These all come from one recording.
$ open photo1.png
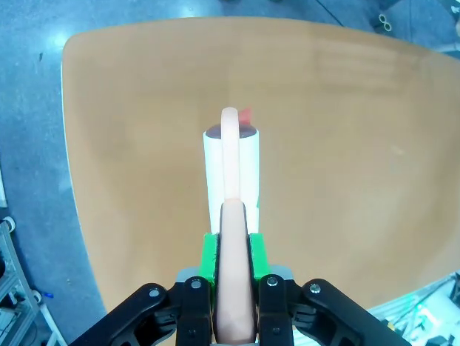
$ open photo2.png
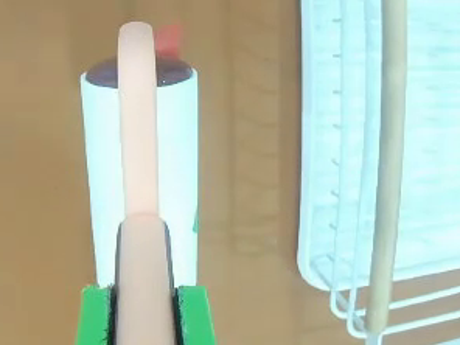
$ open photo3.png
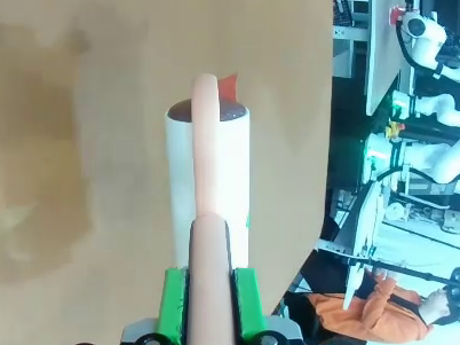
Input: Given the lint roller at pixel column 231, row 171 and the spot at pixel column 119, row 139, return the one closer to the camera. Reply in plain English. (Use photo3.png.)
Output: Weighing the lint roller at pixel column 231, row 171 against the spot at pixel column 119, row 139 for camera distance, the nearer is the lint roller at pixel column 231, row 171.
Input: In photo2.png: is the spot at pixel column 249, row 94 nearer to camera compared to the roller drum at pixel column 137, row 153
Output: No
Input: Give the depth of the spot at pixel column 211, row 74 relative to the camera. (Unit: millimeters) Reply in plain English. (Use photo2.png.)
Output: Seen from the camera, the spot at pixel column 211, row 74 lies at a depth of 398 millimeters.
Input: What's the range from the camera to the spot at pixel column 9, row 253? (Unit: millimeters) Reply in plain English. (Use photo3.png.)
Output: The depth of the spot at pixel column 9, row 253 is 193 millimeters.
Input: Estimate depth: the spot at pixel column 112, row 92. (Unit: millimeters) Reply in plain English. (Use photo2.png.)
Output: Relative to the camera, the spot at pixel column 112, row 92 sits at a depth of 177 millimeters.
